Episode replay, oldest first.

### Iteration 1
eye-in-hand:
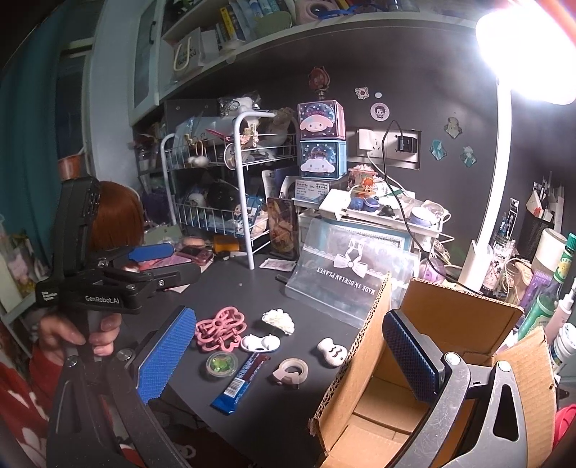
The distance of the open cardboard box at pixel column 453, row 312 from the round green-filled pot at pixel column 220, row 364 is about 30.0 cm.
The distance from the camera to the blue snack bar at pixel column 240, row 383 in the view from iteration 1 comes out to 25.3 cm.

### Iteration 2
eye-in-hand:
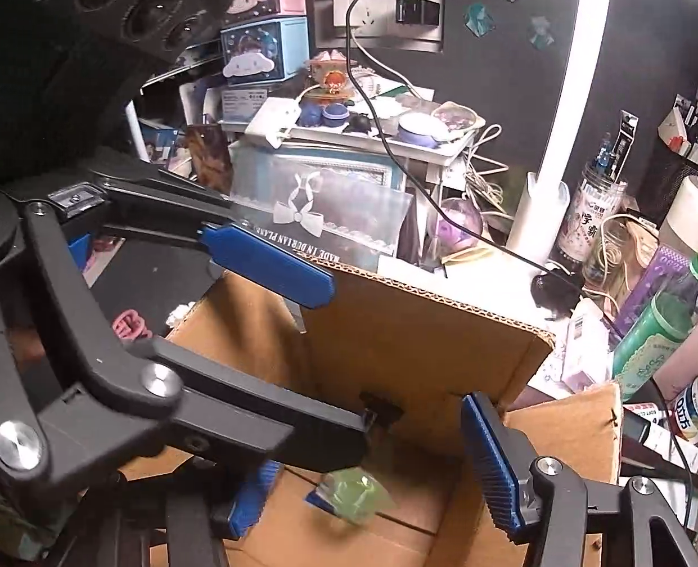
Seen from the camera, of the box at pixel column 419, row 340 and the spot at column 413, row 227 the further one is the spot at column 413, row 227.
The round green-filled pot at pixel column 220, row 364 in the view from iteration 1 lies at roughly 27.7 cm from the camera.
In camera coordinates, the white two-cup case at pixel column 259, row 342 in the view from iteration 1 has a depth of 32.8 cm.
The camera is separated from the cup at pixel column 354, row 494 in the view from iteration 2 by 20.3 cm.
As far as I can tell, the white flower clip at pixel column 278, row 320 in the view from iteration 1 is 34.8 cm from the camera.
